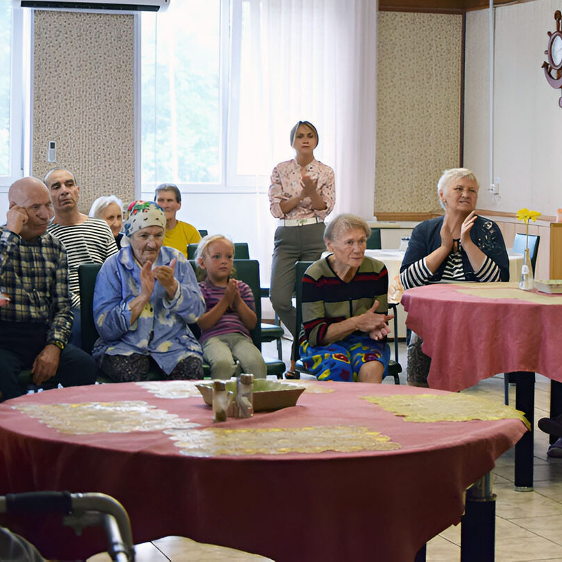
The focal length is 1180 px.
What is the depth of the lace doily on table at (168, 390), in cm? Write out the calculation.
Opposite edges: (134, 383), (197, 383)
True size ≈ 17.9 cm
Size in the image = 197 − 134 = 63 px
Depth = focal length × true size ÷ size in the image = 1180 × 17.9 ÷ 63 = 335.3 cm
